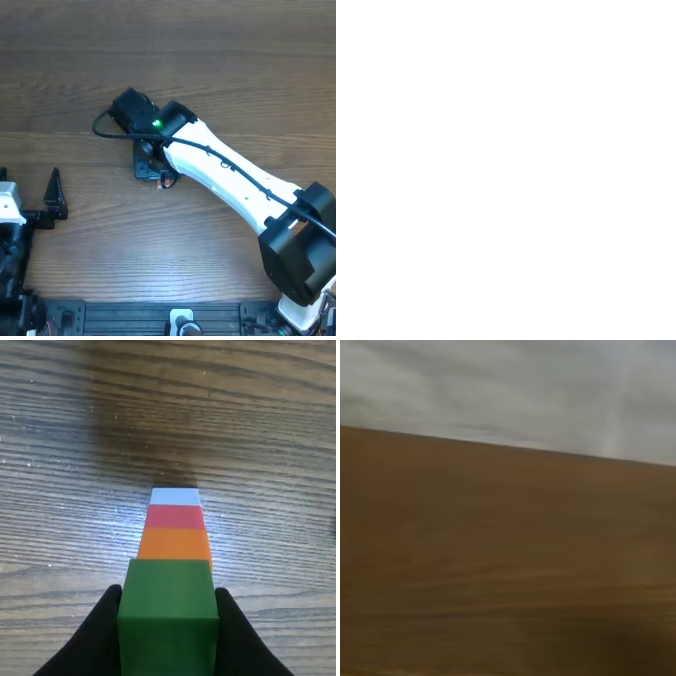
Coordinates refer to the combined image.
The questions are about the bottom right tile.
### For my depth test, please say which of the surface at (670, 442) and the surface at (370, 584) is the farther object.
The surface at (670, 442).

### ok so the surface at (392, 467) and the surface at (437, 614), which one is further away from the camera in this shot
The surface at (392, 467).

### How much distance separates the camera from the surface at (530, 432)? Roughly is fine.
~65 cm.

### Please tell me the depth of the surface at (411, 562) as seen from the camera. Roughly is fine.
~40 cm.

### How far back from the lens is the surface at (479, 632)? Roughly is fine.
~35 cm.

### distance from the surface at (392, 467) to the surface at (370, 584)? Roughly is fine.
~20 cm.

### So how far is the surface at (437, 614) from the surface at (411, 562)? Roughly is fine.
~6 cm.

